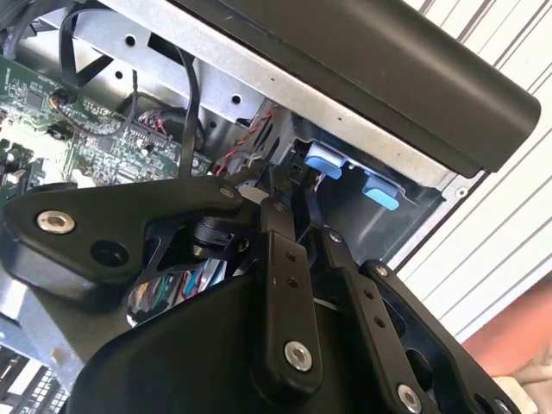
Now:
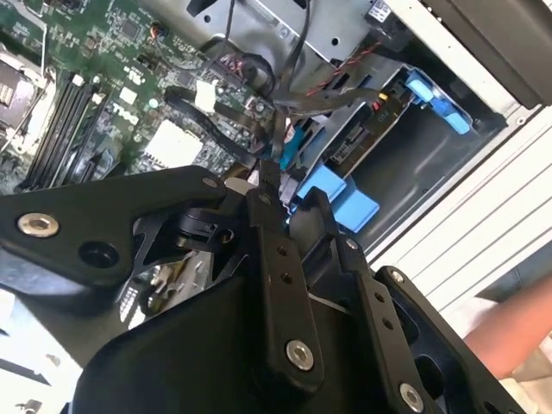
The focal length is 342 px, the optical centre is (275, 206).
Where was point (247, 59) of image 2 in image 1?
[167, 115]
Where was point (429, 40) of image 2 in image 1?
[311, 114]
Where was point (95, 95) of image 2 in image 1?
[9, 174]
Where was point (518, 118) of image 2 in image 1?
[458, 190]
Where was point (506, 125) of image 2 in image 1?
[444, 199]
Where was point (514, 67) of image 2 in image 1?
[435, 133]
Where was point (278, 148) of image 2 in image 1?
hidden
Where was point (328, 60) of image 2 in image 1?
[233, 121]
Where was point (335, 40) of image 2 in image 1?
[235, 97]
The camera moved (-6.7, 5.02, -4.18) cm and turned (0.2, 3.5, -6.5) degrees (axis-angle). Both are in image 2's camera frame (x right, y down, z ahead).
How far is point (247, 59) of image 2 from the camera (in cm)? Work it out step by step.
Match in image 1: (167, 115)
Lens distortion: small
Corrected for the turn = (167, 115) rotated by (-0.2, -3.5, 6.5) degrees = (155, 101)
Shift in x = 155 - 247 = -92 px
Pixels from centre = 155 - 275 = -120 px
Depth = (focal length × move right - pixels from centre × move ahead) / shift = (342 × (-6.7) - (-120) × (-4.18)) / (-92) = (-2291.4 - 501.6) / (-92) = -2793 / (-92) = 30.4 cm
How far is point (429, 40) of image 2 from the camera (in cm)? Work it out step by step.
Match in image 1: (311, 114)
Lens distortion: small
Corrected for the turn = (311, 114) rotated by (-0.2, -3.5, 6.5) degrees = (300, 119)
Shift in x = 300 - 429 = -129 px
Pixels from centre = 300 - 275 = 25 px
Depth = (focal length × move right - pixels from centre × move ahead) / shift = (342 × (-6.7) - 25 × (-4.18)) / (-129) = (-2291.4 - (-104.5)) / (-129) = -2186.9 / (-129) = 17.0 cm
